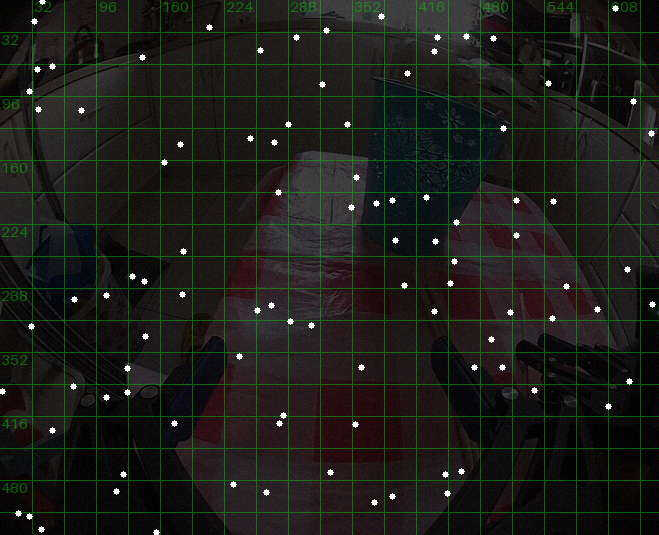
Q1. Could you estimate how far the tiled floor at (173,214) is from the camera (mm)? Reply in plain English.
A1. From the lens, the tiled floor at (173,214) is about 960mm away.

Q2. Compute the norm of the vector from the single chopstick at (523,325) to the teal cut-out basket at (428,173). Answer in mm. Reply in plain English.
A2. The distance from the single chopstick at (523,325) to the teal cut-out basket at (428,173) is 179mm.

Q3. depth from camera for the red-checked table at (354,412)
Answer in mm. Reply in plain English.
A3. From the lens, the red-checked table at (354,412) is about 141mm away.

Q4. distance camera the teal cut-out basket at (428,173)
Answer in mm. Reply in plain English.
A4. The z-distance from the camera to the teal cut-out basket at (428,173) is 178mm.

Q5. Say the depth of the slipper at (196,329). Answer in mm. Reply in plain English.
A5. From the lens, the slipper at (196,329) is about 543mm away.

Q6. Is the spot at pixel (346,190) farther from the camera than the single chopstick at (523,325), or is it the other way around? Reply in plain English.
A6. Ranking the spot at pixel (346,190) and the single chopstick at (523,325) by depth, the farther comes out as the spot at pixel (346,190).

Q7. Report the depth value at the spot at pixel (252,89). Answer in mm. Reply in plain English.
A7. From the lens, the spot at pixel (252,89) is about 861mm away.

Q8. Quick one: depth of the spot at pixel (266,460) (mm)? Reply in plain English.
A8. From the lens, the spot at pixel (266,460) is about 112mm away.

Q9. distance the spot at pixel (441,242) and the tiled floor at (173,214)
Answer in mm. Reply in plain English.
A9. Measured in 3D, the distance from the spot at pixel (441,242) to the tiled floor at (173,214) is 1095mm.

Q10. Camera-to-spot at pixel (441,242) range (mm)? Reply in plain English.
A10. Seen from the camera, the spot at pixel (441,242) lies at a depth of 243mm.

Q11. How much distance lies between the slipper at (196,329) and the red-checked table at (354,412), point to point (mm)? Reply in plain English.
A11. The 3D distance between the slipper at (196,329) and the red-checked table at (354,412) comes to 526mm.

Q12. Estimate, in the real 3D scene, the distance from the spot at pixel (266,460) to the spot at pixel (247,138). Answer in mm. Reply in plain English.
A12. Measured in 3D, the distance from the spot at pixel (266,460) to the spot at pixel (247,138) is 1226mm.

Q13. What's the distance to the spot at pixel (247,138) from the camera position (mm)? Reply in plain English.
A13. The camera depth at the spot at pixel (247,138) is 1042mm.

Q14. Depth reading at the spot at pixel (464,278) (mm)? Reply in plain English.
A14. From where the picture was taken, the spot at pixel (464,278) is about 235mm away.

